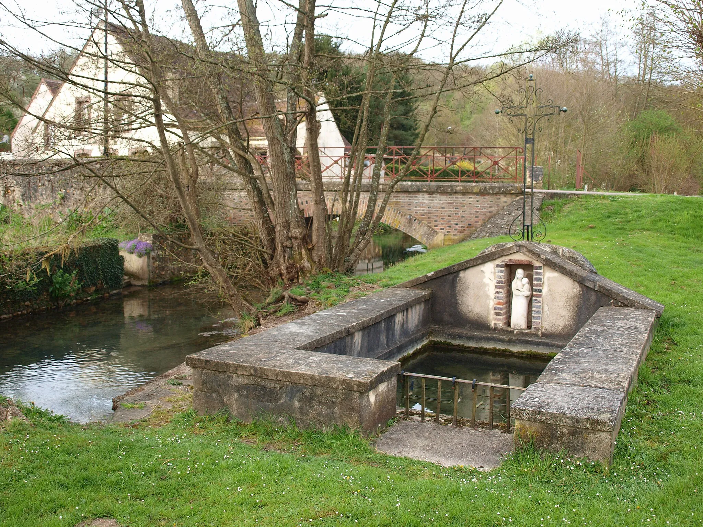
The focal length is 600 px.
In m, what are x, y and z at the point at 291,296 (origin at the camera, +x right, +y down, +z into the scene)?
(-1.04, 0.58, 10.27)

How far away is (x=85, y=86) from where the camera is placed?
24.9 ft

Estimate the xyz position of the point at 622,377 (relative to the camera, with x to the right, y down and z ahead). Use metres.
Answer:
(2.16, 0.90, 4.75)

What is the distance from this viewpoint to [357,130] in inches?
451

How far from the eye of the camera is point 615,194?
1934cm

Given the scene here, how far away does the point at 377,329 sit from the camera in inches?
293

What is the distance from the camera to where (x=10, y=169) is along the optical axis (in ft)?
30.2

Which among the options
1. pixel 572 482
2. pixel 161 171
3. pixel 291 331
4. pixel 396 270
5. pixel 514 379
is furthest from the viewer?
pixel 396 270

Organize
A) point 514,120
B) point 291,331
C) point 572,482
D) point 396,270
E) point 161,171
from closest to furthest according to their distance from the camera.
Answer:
1. point 572,482
2. point 291,331
3. point 161,171
4. point 396,270
5. point 514,120

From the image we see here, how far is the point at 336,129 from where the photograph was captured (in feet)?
95.0

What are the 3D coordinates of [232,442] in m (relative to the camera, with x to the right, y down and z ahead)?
(-0.95, 1.43, 4.79)

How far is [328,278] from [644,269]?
6.08 meters

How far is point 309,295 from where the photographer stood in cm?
1026

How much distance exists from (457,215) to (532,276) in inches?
417

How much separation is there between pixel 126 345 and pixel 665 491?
1129cm

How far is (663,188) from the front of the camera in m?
24.1

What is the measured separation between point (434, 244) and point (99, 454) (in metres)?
15.7

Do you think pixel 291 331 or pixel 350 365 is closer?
pixel 350 365

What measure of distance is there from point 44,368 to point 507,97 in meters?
9.69

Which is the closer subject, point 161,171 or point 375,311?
point 375,311

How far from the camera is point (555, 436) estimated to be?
4008 millimetres

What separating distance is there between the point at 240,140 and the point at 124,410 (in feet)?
21.4

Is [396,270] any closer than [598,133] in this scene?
Yes
